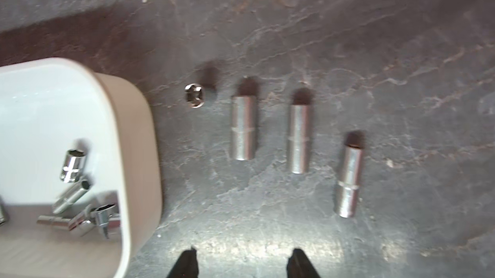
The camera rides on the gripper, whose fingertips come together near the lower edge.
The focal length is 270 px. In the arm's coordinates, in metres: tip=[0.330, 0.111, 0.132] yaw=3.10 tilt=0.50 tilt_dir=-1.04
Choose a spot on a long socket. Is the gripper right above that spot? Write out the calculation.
Long socket: pixel (241, 103)
Where the gripper would land: (284, 177)
Error right in the picture ≈ -0.029 m
Error up in the picture ≈ 0.056 m
Picture right, in the arm's axes = (cos(yaw), sin(yaw)) = (cos(3.10), sin(3.10)) = (-0.999, 0.042)
Picture up, in the arm's axes = (-sin(yaw), cos(yaw)) = (-0.042, -0.999)
Move = error right · picture right + error up · picture up = -0.029 · (-0.999, 0.042) + 0.056 · (-0.042, -0.999) = (0.027, -0.057) m
Goal = tip + move = (0.330, 0.111) + (0.027, -0.057) = (0.357, 0.054) m
Distance to move = √(0.027² + (-0.057)²) = 0.063 m
Lined up (within 0.02 m)? 0.063 ≥ 0.02, so no
